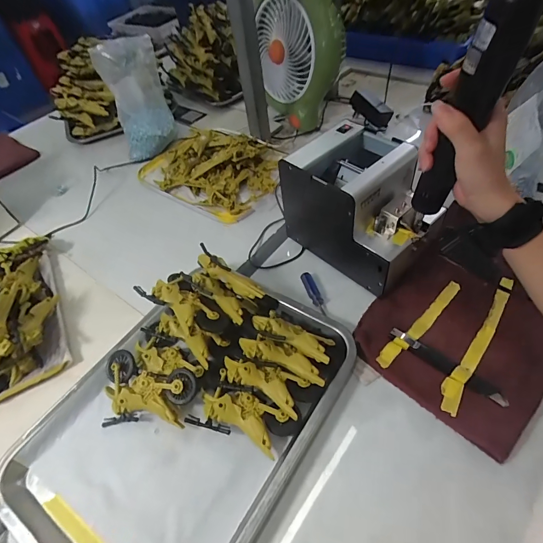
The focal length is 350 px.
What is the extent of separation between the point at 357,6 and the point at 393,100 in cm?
28.7

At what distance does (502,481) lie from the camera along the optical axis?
0.315 meters

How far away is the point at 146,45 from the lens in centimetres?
61.8

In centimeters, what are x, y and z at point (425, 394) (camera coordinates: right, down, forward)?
(16.8, 13.4, 37.4)

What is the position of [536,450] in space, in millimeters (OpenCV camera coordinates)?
(256, 172, 327)

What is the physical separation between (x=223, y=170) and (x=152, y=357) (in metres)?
0.363

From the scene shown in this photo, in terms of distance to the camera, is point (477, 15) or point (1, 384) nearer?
point (1, 384)

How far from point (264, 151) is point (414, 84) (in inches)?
17.71

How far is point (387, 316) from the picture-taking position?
435mm

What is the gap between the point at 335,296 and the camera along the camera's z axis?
478 millimetres

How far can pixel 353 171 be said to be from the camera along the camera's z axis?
0.444 meters

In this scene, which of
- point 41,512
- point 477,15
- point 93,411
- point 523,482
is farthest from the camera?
point 477,15

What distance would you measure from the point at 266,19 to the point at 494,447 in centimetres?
77.0

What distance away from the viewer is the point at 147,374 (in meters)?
0.399

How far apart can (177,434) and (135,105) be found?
58.7 centimetres

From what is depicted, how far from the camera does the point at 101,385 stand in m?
0.424

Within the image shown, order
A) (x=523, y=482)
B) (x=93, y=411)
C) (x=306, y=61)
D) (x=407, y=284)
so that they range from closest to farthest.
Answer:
(x=523, y=482), (x=93, y=411), (x=407, y=284), (x=306, y=61)

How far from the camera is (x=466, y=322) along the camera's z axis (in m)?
0.420

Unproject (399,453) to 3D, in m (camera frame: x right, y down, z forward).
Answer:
(0.127, 0.181, 0.342)

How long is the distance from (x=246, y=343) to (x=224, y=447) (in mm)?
110

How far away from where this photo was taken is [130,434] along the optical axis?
1.274ft

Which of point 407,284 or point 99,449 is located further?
point 407,284

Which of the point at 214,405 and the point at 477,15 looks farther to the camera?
the point at 477,15
